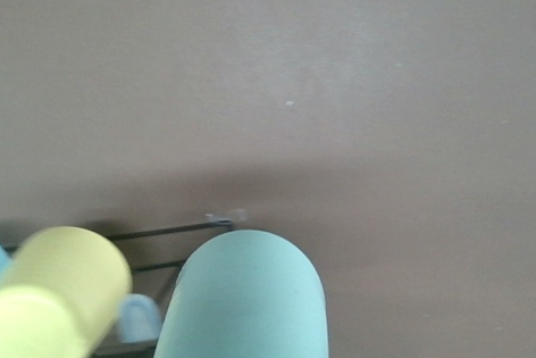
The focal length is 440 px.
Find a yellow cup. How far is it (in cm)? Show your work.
Position in the image: (45, 316)
Edges: (3, 272), (97, 346)
Span in pixels = sqrt((97 - 3)**2 + (346 - 272)**2) = 120 px
Physical span ~ 6.4 cm
Depth = focal length * physical span / span in pixels = 440 * 6.4 / 120 = 23.5 cm
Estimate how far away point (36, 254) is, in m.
0.25
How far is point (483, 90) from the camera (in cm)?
34.3
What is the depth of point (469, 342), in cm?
39.5
